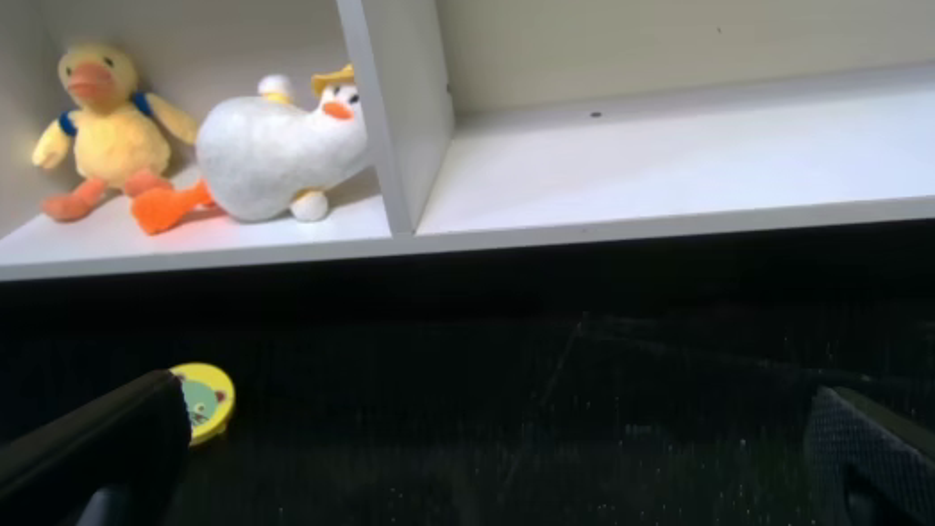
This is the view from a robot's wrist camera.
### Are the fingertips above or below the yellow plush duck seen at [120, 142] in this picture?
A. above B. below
B

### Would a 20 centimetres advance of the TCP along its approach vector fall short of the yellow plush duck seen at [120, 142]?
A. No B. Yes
B

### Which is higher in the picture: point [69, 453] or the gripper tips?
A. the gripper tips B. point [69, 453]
A

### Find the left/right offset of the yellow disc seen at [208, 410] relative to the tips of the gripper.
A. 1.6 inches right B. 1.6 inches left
B

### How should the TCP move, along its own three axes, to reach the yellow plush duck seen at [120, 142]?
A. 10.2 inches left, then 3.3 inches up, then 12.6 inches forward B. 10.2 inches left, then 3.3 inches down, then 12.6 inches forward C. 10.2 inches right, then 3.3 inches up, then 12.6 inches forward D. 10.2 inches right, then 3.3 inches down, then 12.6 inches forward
B

